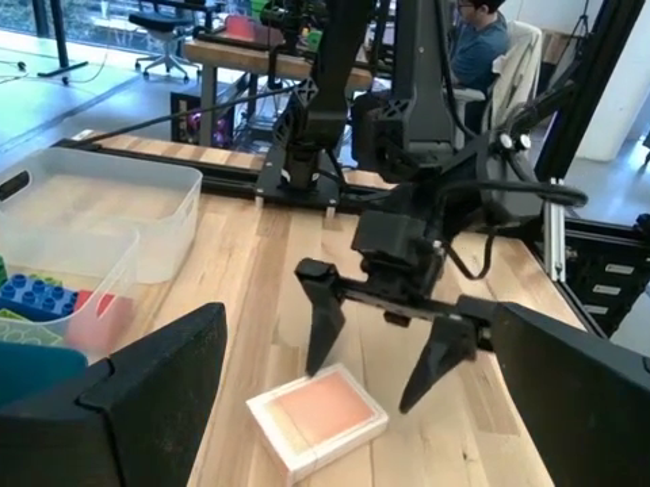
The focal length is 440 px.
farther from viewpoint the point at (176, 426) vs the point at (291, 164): The point at (291, 164).
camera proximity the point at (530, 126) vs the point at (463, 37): The point at (530, 126).
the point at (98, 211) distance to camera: 55 cm.
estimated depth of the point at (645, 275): 71 cm.
